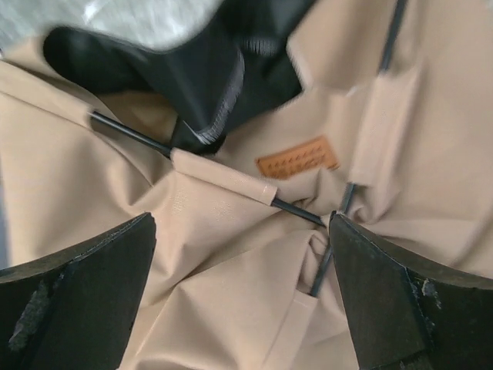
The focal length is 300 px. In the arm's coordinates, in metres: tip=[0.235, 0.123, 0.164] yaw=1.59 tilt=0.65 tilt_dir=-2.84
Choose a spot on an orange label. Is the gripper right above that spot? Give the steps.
Orange label: pixel (316, 153)
Where the gripper would land: (262, 191)
Offset right in the image ≈ 0.031 m
Offset up in the image ≈ 0.013 m
Image right, in the arm's axes = (cos(yaw), sin(yaw)) = (cos(1.59), sin(1.59)) = (-0.019, 1.000)
Image up, in the arm's axes = (-sin(yaw), cos(yaw)) = (-1.000, -0.019)
Move = offset right × image right + offset up × image up = 0.031 × (-0.019, 1.000) + 0.013 × (-1.000, -0.019) = (-0.014, 0.031) m
Target = tip + move = (0.235, 0.123) + (-0.014, 0.031) = (0.221, 0.154) m
Distance to move = √((-0.014)² + 0.031²) = 0.034 m
Lined up (within 0.02 m)? 0.034 ≥ 0.02, so no
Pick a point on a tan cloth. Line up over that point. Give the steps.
Tan cloth: pixel (226, 304)
Where the gripper would land: (262, 191)
Offset right in the image ≈ -0.025 m
Offset up in the image ≈ -0.085 m
Image right, in the arm's axes = (cos(yaw), sin(yaw)) = (cos(1.59), sin(1.59)) = (-0.019, 1.000)
Image up, in the arm's axes = (-sin(yaw), cos(yaw)) = (-1.000, -0.019)
Move = offset right × image right + offset up × image up = -0.025 × (-0.019, 1.000) + (-0.085) × (-1.000, -0.019) = (0.085, -0.023) m
Target = tip + move = (0.235, 0.123) + (0.085, -0.023) = (0.320, 0.100) m
Distance to move = √(0.085² + (-0.023)²) = 0.088 m
Lined up already (within 0.02 m)? 0.088 ≥ 0.02, so no
